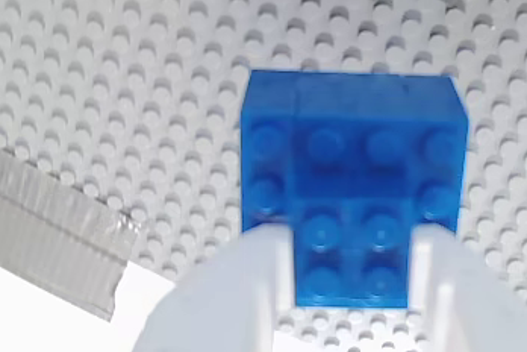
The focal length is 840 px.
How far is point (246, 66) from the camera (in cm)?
21.5
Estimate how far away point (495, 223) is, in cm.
23.3
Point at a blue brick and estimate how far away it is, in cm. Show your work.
Location: (353, 158)
Opposite edges: (243, 187), (461, 192)
Apparent size = √((461 − 243)² + (192 − 187)²) = 218 px
Physical size ≈ 3.2 cm
Distance = focal length × physical size / apparent size = 840 × 3.2 / 218 = 12.3 cm
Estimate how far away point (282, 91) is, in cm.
12.8
